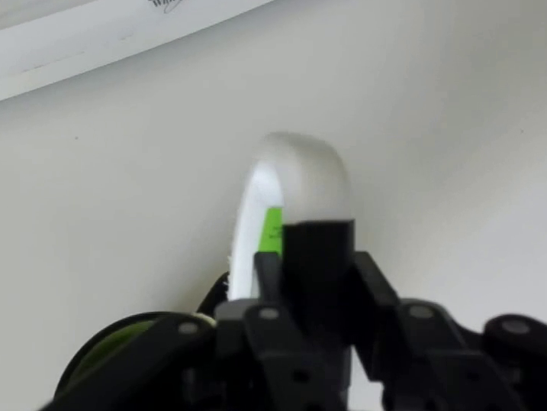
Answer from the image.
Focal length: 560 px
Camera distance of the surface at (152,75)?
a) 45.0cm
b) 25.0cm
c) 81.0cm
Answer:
a) 45.0cm
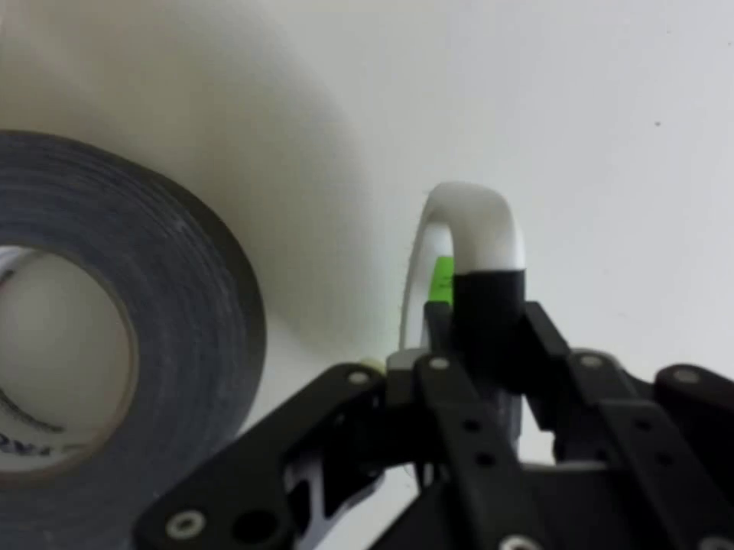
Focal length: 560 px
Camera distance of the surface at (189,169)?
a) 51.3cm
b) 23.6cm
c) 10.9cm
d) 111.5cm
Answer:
b) 23.6cm
